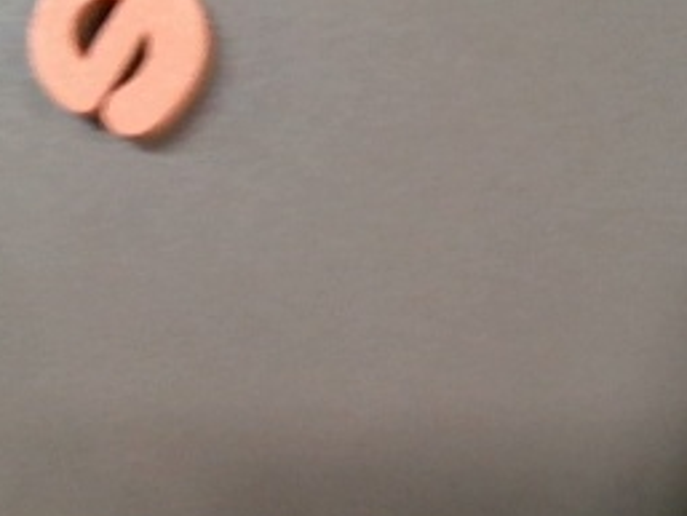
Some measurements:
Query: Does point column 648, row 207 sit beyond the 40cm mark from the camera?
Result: no
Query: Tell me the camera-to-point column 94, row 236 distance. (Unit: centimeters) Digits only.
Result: 15.8
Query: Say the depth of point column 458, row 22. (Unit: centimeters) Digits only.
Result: 15.9
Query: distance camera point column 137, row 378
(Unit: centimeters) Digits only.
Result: 15.8
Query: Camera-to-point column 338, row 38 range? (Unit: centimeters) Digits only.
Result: 15.9
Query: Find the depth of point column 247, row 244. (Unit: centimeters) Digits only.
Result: 15.8
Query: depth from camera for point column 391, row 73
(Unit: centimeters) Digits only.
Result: 15.9
